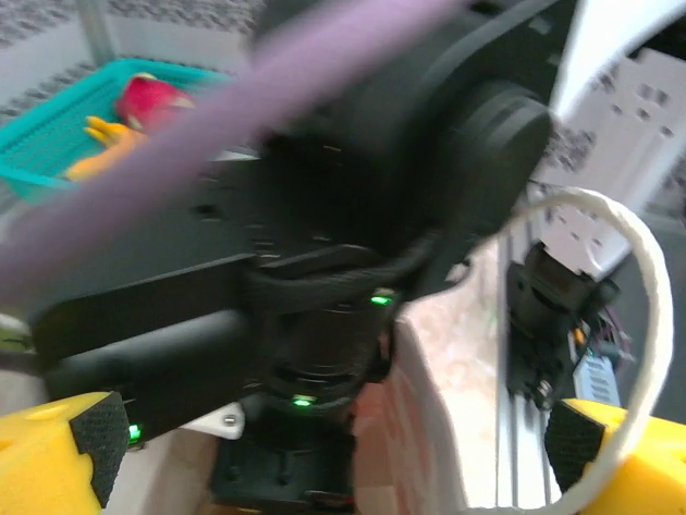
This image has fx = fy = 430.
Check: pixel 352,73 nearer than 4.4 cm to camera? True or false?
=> false
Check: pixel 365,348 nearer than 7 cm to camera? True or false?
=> false
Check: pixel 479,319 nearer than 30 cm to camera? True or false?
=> false
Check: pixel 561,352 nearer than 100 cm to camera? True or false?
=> true
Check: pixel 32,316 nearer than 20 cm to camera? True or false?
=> true
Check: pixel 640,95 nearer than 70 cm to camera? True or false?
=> true
